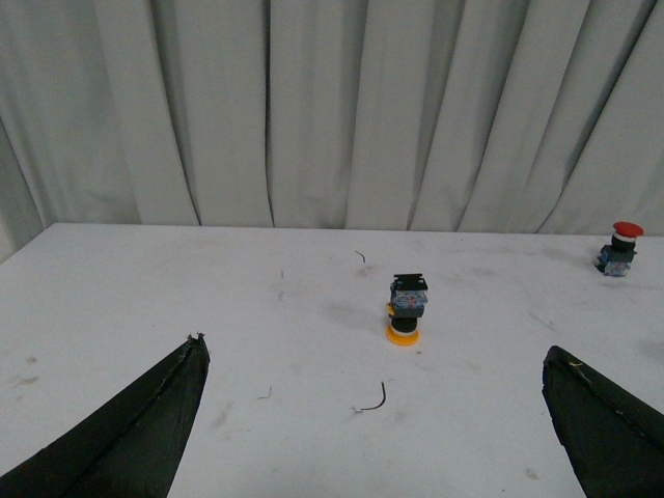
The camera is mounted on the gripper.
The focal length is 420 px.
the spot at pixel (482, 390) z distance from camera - 422 mm
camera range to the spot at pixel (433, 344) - 477 mm
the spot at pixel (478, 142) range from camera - 617 mm
